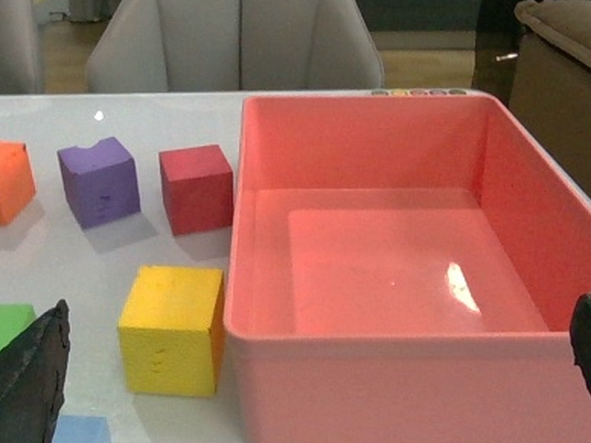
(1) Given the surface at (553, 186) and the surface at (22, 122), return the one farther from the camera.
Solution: the surface at (22, 122)
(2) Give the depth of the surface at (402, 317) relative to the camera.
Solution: ~485 millimeters
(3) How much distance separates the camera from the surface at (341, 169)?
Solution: ~628 millimeters
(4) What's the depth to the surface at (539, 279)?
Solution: ~492 millimeters
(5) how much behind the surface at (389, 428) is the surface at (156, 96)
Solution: ~491 millimeters
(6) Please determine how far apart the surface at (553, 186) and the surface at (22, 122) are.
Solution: ~648 millimeters
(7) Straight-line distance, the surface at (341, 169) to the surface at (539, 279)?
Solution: ~220 millimeters
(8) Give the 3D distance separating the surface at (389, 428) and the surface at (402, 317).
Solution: ~129 millimeters
